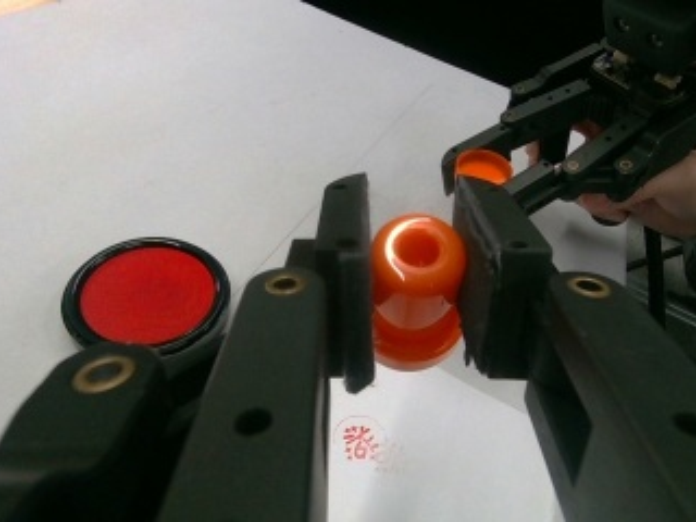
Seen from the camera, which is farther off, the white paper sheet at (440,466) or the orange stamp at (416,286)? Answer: white paper sheet
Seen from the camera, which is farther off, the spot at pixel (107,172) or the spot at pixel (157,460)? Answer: spot at pixel (107,172)
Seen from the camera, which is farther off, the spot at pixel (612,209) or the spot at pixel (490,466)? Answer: spot at pixel (612,209)
